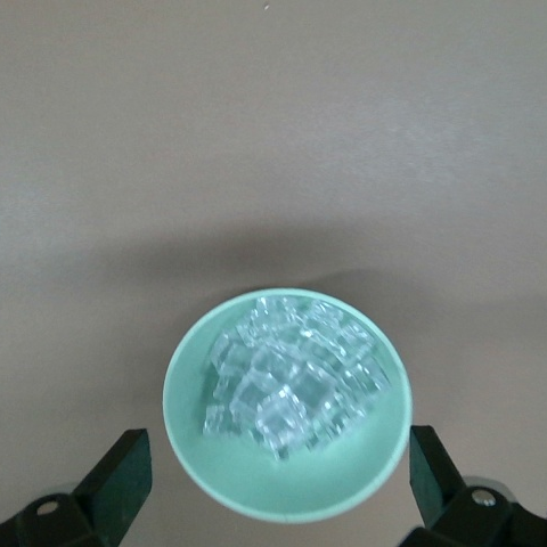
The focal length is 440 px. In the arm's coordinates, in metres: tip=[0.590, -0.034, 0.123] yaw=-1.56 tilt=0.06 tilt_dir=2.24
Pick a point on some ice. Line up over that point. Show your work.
Ice: pixel (290, 383)
Where the gripper would land: (296, 353)
Error right in the image ≈ -0.004 m
Error up in the image ≈ -0.019 m
Image right, in the arm's axes = (cos(yaw), sin(yaw)) = (cos(-1.56), sin(-1.56)) = (0.011, -1.000)
Image up, in the arm's axes = (-sin(yaw), cos(yaw)) = (1.000, 0.011)
Move = error right × image right + error up × image up = -0.004 × (0.011, -1.000) + (-0.019) × (1.000, 0.011) = (-0.019, 0.004) m
Target = tip + move = (0.590, -0.034) + (-0.019, 0.004) = (0.571, -0.030) m
Length of the move = √((-0.019)² + 0.004²) = 0.019 m
Already lined up (within 0.02 m)? 0.019 < 0.02, so yes
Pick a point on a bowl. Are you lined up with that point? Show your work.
Bowl: pixel (285, 500)
Where the gripper would land: (296, 353)
Error right in the image ≈ -0.007 m
Error up in the image ≈ -0.085 m
Image right, in the arm's axes = (cos(yaw), sin(yaw)) = (cos(-1.56), sin(-1.56)) = (0.011, -1.000)
Image up, in the arm's axes = (-sin(yaw), cos(yaw)) = (1.000, 0.011)
Move = error right × image right + error up × image up = -0.007 × (0.011, -1.000) + (-0.085) × (1.000, 0.011) = (-0.085, 0.006) m
Target = tip + move = (0.590, -0.034) + (-0.085, 0.006) = (0.505, -0.028) m
Length of the move = √((-0.085)² + 0.006²) = 0.085 m
Lined up (within 0.02 m)? 0.085 ≥ 0.02, so no
